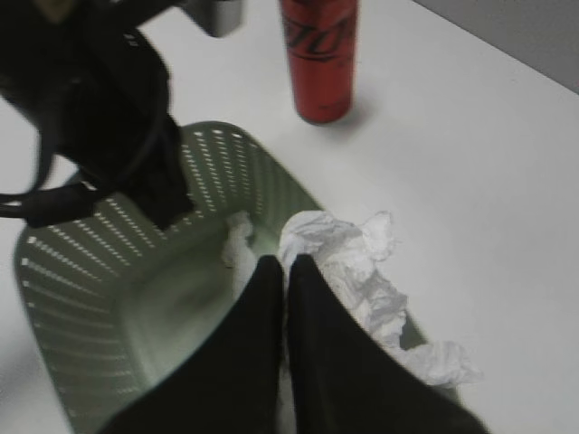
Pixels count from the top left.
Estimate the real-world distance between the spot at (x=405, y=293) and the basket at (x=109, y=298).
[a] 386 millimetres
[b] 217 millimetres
[b] 217 millimetres
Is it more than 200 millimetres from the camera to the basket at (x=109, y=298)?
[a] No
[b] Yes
[b] Yes
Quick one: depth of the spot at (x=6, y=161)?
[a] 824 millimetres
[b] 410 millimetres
[b] 410 millimetres
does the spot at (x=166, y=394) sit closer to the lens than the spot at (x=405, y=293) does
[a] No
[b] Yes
[b] Yes
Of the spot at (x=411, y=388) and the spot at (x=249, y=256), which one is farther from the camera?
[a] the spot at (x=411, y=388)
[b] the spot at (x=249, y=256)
[b] the spot at (x=249, y=256)
